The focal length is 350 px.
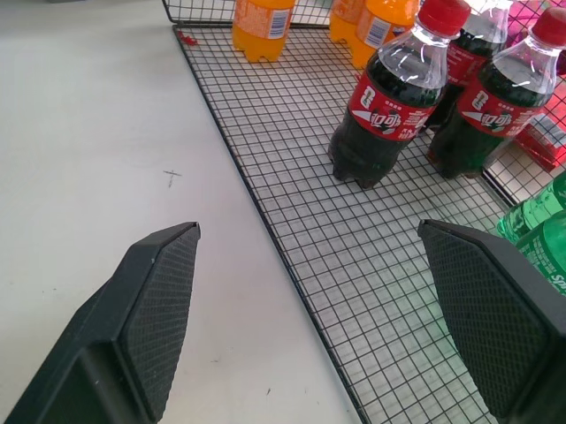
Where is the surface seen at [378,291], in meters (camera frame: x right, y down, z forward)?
(0.075, 0.061, 0.266)

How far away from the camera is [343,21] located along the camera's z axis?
0.447m

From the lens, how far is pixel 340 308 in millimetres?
250

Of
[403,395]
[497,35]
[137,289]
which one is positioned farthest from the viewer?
[497,35]

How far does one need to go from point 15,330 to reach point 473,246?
232 millimetres

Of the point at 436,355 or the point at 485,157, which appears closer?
the point at 436,355

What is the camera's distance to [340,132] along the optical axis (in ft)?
0.987

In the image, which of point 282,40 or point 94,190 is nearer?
point 94,190

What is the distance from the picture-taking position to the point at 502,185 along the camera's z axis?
0.376 meters

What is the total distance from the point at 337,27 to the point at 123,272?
47.8 cm

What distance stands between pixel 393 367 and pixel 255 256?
12.2 cm

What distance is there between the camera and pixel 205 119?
0.331m

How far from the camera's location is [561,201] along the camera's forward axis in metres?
0.265

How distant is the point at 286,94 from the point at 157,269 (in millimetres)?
346

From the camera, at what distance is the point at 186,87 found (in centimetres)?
35.2

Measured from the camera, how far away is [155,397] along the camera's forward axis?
67 millimetres

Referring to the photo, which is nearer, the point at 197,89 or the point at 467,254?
the point at 467,254

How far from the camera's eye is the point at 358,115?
0.276 m

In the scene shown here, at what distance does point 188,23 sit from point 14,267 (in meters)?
0.340

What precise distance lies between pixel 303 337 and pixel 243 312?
44 mm

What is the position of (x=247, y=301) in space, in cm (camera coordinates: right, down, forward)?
(-2.3, 6.2, 23.6)

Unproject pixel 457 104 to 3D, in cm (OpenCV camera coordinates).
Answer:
(16.6, -10.0, 32.2)

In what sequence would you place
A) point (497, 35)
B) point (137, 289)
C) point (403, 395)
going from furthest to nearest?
point (497, 35)
point (403, 395)
point (137, 289)
